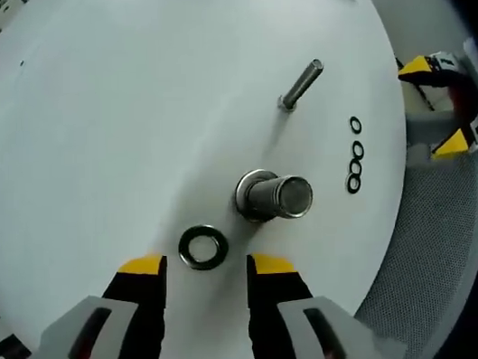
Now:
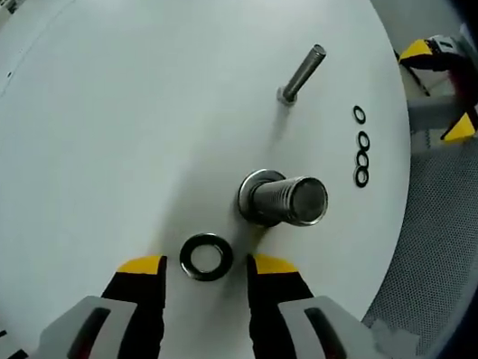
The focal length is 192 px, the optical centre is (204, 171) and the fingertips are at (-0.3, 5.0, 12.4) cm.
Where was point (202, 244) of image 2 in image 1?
[200, 235]
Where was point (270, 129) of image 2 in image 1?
[269, 134]
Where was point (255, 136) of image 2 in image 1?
[254, 140]
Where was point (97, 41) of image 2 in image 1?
[109, 39]
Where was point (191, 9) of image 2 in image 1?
[201, 15]
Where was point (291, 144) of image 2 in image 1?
[288, 148]
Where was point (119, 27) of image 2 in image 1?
[131, 27]
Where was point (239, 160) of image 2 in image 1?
[238, 160]
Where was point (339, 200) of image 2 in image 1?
[330, 202]
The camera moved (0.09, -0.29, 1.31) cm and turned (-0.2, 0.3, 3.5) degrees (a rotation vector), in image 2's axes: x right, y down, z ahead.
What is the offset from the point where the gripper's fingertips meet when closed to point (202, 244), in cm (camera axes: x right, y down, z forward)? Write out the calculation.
Match in image 1: (200, 235)
Lens distortion: too large to triangulate
Estimated depth: about 12.6 cm
Right of the camera: about -0.1 cm
Down from the camera: about 5.1 cm
Offset = (right, down, depth) - fingertips = (-0.1, 5.1, 12.6) - (-0.3, 5.0, 12.4) = (0.2, 0.1, 0.2) cm
Between the fingers? yes
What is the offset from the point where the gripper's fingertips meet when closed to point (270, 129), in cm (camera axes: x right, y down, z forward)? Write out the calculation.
Match in image 1: (269, 134)
Lens distortion: small
With the camera's turn undone = (269, 134) rotated by (0.2, -0.3, -3.5) degrees = (266, 130)
Parallax in x = 266 - 270 = -4 px, too small to triangulate
Estimated depth: about 13.8 cm
Right of the camera: about 5.1 cm
Down from the camera: about -3.2 cm
Offset = (right, down, depth) - fingertips = (5.1, -3.2, 13.8) - (-0.3, 5.0, 12.4) = (5.4, -8.2, 1.4) cm
Between the fingers? no
